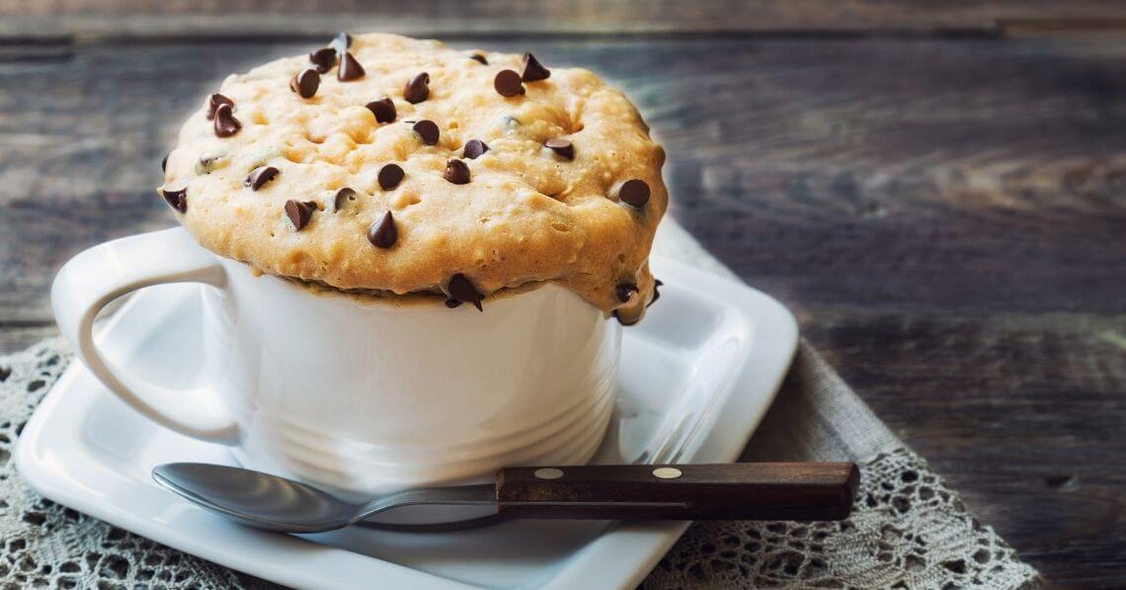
The mug handle seen at (x=127, y=277) measures 0.036 metres across.
The length of the metal spoon is about 0.157 metres.
The maximum extent of the white ceramic mug seen at (x=357, y=372) is roughly 0.125 metres.
The white ceramic mug seen at (x=357, y=372) lies at roughly 0.382 metres from the camera.
